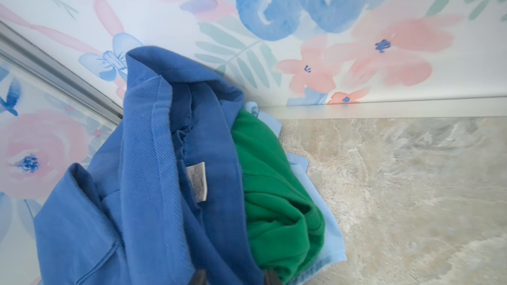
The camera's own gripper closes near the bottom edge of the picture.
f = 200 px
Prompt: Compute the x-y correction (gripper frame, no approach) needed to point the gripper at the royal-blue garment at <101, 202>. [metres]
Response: Go 0.130 metres to the left and 0.029 metres down.

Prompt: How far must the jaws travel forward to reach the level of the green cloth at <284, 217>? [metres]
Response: Still 0.055 metres.

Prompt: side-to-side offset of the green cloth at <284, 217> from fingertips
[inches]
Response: Maybe 1.5 inches to the right.

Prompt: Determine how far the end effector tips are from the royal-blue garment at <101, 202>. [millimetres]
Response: Looks like 166 millimetres.

